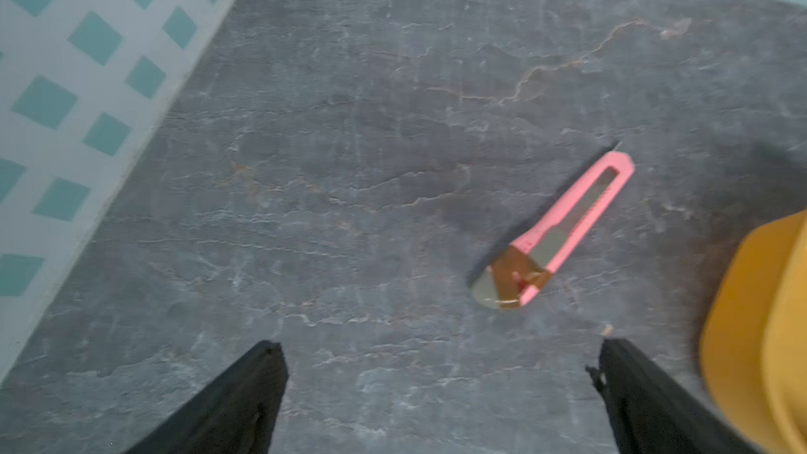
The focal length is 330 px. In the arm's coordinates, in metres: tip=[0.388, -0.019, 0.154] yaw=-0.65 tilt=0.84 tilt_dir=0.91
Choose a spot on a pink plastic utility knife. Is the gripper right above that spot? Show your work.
Pink plastic utility knife: pixel (518, 273)
Where the gripper would land: (431, 336)
Offset right in the picture ≈ 0.059 m
Offset up in the picture ≈ 0.038 m
Picture right, in the arm's axes = (cos(yaw), sin(yaw)) = (cos(-0.65), sin(-0.65)) = (0.796, -0.605)
Picture up, in the arm's axes = (-sin(yaw), cos(yaw)) = (0.605, 0.796)
Move = offset right * picture right + offset up * picture up = 0.059 * (0.796, -0.605) + 0.038 * (0.605, 0.796) = (0.070, -0.005) m
New position = tip + move = (0.388, -0.019) + (0.070, -0.005) = (0.458, -0.024) m
Distance to move = sqrt(0.070^2 + (-0.005)^2) = 0.070 m
Lined up (within 0.02 m)? 0.070 >= 0.02, so no
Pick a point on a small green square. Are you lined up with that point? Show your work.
Small green square: pixel (59, 204)
Where the gripper would land: (431, 336)
Offset right in the picture ≈ -0.295 m
Offset up in the picture ≈ 0.089 m
Picture right, in the arm's axes = (cos(yaw), sin(yaw)) = (cos(-0.65), sin(-0.65)) = (0.796, -0.605)
Picture up, in the arm's axes = (-sin(yaw), cos(yaw)) = (0.605, 0.796)
Move = offset right * picture right + offset up * picture up = -0.295 * (0.796, -0.605) + 0.089 * (0.605, 0.796) = (-0.181, 0.249) m
New position = tip + move = (0.388, -0.019) + (-0.181, 0.249) = (0.207, 0.230) m
Distance to move = sqrt((-0.181)^2 + 0.249^2) = 0.308 m
Lined up (within 0.02 m)? 0.308 >= 0.02, so no
